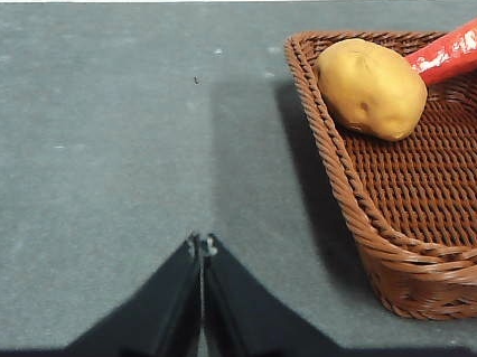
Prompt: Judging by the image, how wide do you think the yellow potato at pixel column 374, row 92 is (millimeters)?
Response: ~79 mm

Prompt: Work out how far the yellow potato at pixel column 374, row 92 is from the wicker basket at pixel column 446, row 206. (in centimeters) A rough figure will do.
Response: ~9 cm

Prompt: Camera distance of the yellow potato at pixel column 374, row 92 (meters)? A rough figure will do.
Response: ~0.36 m

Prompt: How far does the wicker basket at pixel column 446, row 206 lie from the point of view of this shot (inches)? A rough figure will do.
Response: ~13 in

